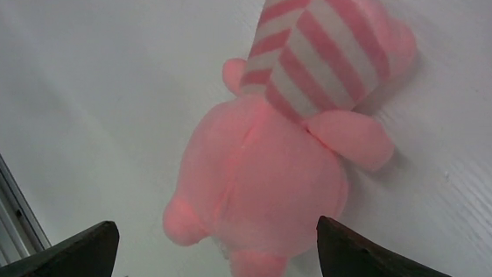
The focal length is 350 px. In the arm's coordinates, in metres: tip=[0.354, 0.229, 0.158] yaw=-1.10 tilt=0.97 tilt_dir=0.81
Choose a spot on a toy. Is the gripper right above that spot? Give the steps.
Toy: at (260, 175)
Where the gripper would land: (265, 216)
Error right in the image ≈ -0.002 m
Error up in the image ≈ 0.023 m
Image right, in the arm's axes = (cos(yaw), sin(yaw)) = (cos(-1.10), sin(-1.10)) = (0.454, -0.891)
Image up, in the arm's axes = (-sin(yaw), cos(yaw)) = (0.891, 0.454)
Move = error right × image right + error up × image up = -0.002 × (0.454, -0.891) + 0.023 × (0.891, 0.454) = (0.020, 0.012) m
Goal = tip + move = (0.354, 0.229) + (0.020, 0.012) = (0.374, 0.241) m
Length of the move = √(0.020² + 0.012²) = 0.023 m
Lined up (within 0.02 m)? 0.023 ≥ 0.02, so no
